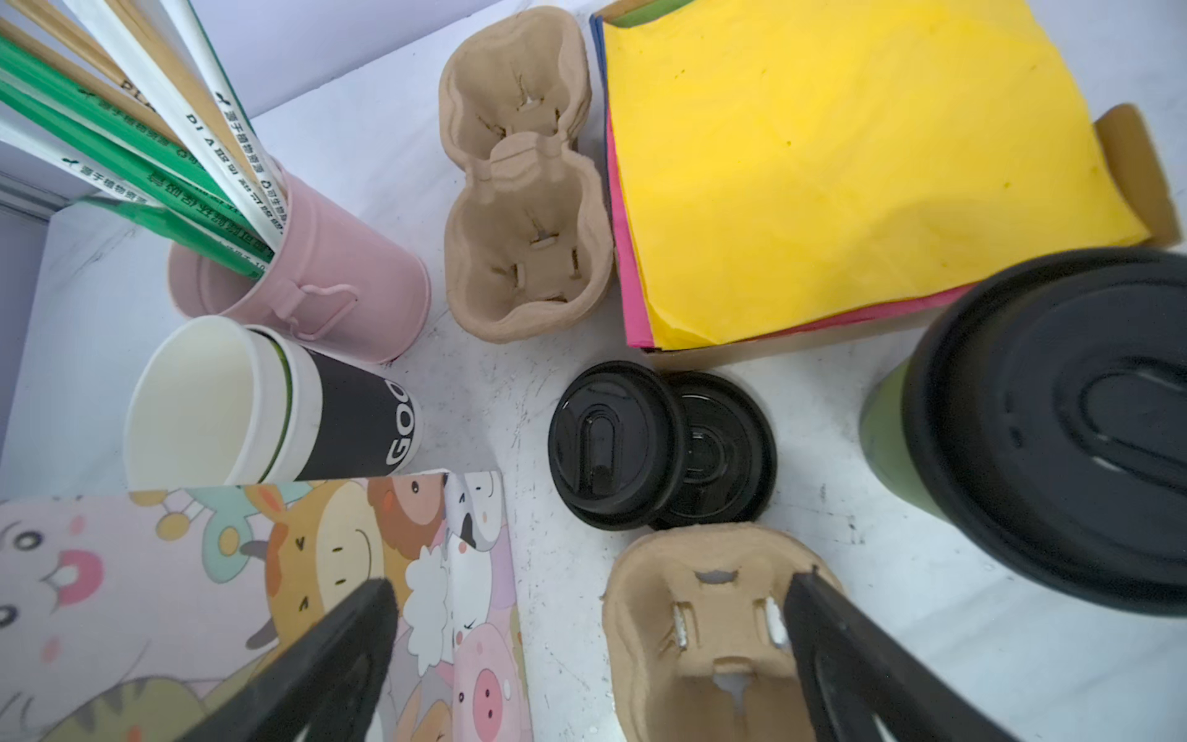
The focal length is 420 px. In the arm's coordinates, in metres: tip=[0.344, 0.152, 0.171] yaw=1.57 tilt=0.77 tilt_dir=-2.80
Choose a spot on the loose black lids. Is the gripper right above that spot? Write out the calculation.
Loose black lids: pixel (616, 443)
Going straight down, the gripper lands at: (662, 538)
Offset right in the image ~ -0.026 m
Offset up in the image ~ 0.042 m
Image right, in the arm's axes = (cos(yaw), sin(yaw)) = (cos(1.57), sin(1.57)) = (0.001, 1.000)
Image up, in the arm's axes = (-sin(yaw), cos(yaw)) = (-1.000, 0.001)
Move = offset right * image right + offset up * image up = -0.026 * (0.001, 1.000) + 0.042 * (-1.000, 0.001) = (-0.042, -0.026) m
Target = tip + move = (0.344, 0.152) + (-0.042, -0.026) = (0.302, 0.126) m
Distance to move = sqrt((-0.042)**2 + (-0.026)**2) = 0.049 m
Lined up (within 0.02 m)? 0.049 >= 0.02, so no
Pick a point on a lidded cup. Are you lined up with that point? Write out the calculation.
Lidded cup: pixel (1054, 438)
Going straight down, the gripper lands at: (662, 538)
Offset right in the image ~ 0.110 m
Offset up in the image ~ 0.034 m
Image right, in the arm's axes = (cos(yaw), sin(yaw)) = (cos(1.57), sin(1.57)) = (0.001, 1.000)
Image up, in the arm's axes = (-sin(yaw), cos(yaw)) = (-1.000, 0.001)
Move = offset right * image right + offset up * image up = 0.110 * (0.001, 1.000) + 0.034 * (-1.000, 0.001) = (-0.034, 0.110) m
Target = tip + move = (0.344, 0.152) + (-0.034, 0.110) = (0.310, 0.262) m
Distance to move = sqrt((-0.034)**2 + 0.110**2) = 0.115 m
Lined up (within 0.02 m)? 0.115 >= 0.02, so no
